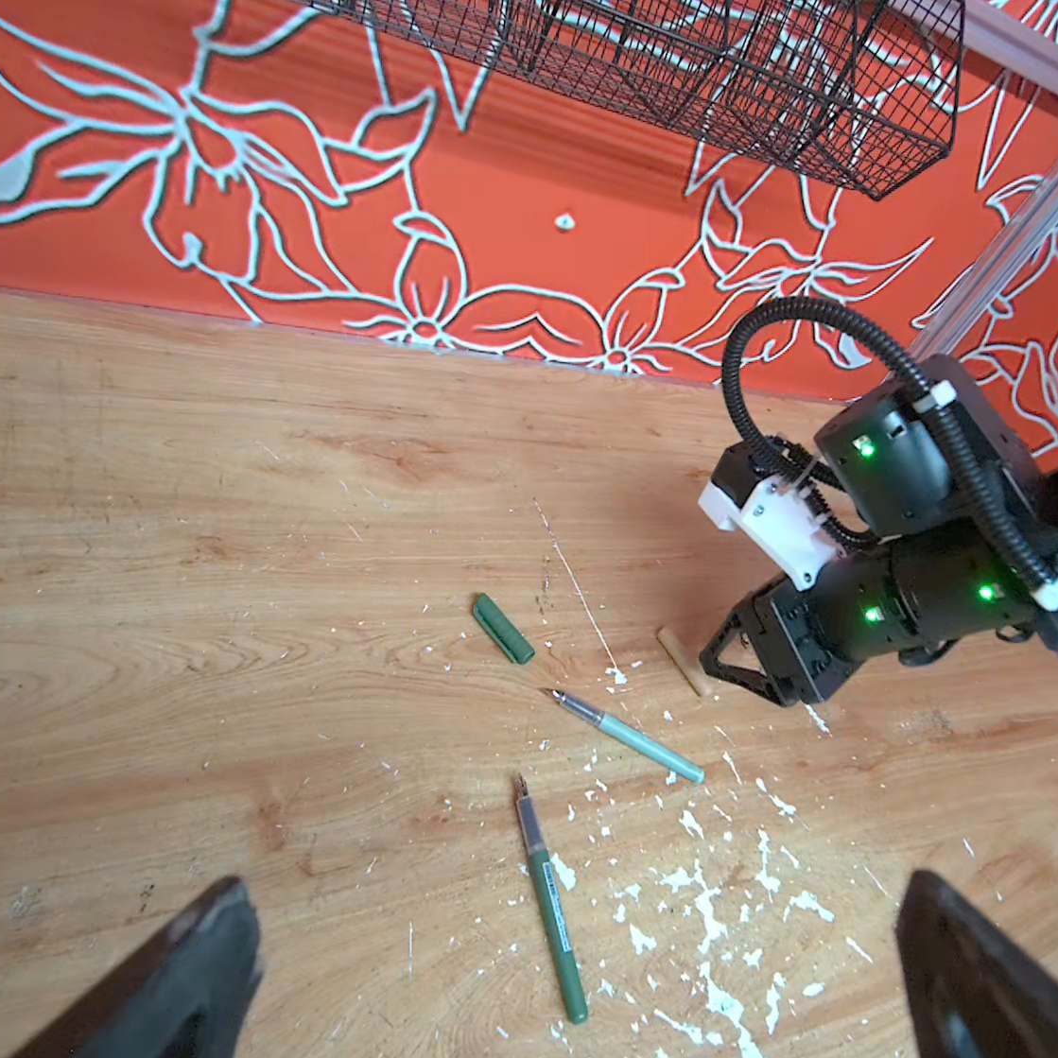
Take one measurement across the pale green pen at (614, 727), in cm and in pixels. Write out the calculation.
Physical size ≈ 12.2 cm
Edges: (548, 689), (703, 779)
Apparent size = √((703 − 548)² + (779 − 689)²) = 179 px
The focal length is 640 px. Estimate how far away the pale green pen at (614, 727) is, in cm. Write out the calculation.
Depth = focal length × physical size ÷ apparent size = 640 × 12.2 ÷ 179 = 43.6 cm
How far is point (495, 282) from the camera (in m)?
0.64
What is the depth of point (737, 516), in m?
0.40
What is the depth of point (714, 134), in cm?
51.3
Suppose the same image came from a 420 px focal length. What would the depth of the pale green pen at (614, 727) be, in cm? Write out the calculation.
Depth = focal length × physical size ÷ apparent size = 420 × 12.2 ÷ 179 = 28.6 cm
